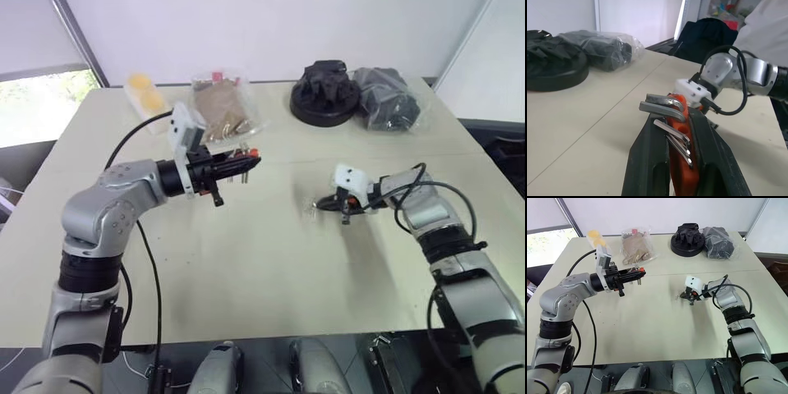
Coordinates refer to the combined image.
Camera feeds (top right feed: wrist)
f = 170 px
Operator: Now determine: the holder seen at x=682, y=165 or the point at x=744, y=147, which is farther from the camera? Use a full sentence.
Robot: From the camera's viewpoint, the farther of the holder seen at x=682, y=165 and the point at x=744, y=147 is the point at x=744, y=147.
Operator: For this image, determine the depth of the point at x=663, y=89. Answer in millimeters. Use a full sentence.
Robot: The camera is separated from the point at x=663, y=89 by 490 millimeters.
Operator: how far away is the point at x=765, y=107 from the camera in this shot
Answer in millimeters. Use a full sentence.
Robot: From where the picture was taken, the point at x=765, y=107 is about 499 millimeters away.
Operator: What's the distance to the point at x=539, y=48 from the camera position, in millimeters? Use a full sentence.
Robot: From the viewpoint of this photo, the point at x=539, y=48 is 415 millimeters away.
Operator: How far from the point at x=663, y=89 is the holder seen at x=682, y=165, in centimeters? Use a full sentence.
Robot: The real-world distance between the holder seen at x=682, y=165 and the point at x=663, y=89 is approximately 43.0 centimeters.
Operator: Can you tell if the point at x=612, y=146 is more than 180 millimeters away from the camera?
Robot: Yes
